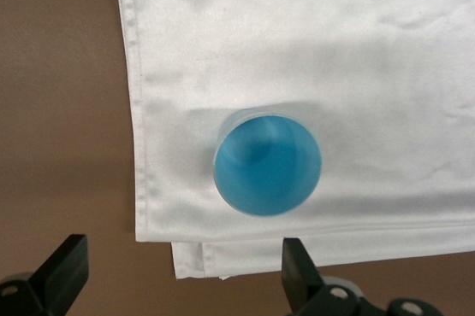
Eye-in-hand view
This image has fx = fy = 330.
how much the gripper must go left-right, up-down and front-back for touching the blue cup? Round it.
right by 0.07 meters, up by 0.02 meters, forward by 0.15 meters

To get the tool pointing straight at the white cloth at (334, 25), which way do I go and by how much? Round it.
right by 0.12 meters, up by 0.14 meters

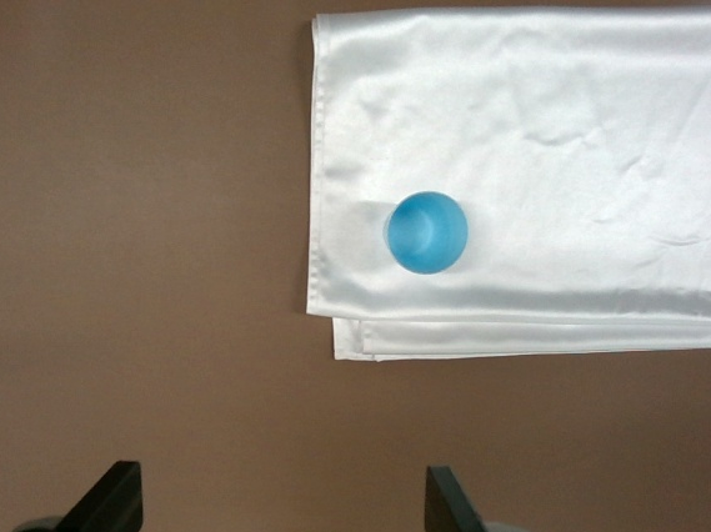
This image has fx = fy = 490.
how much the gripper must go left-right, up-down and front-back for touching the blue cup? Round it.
right by 0.11 meters, up by 0.11 meters, forward by 0.28 meters

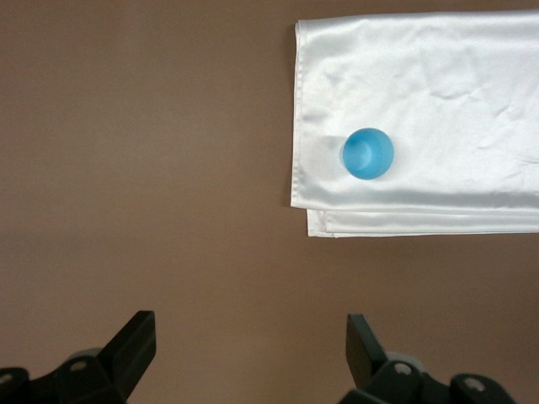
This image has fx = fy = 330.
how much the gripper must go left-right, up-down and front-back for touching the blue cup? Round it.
right by 0.15 meters, up by 0.11 meters, forward by 0.31 meters

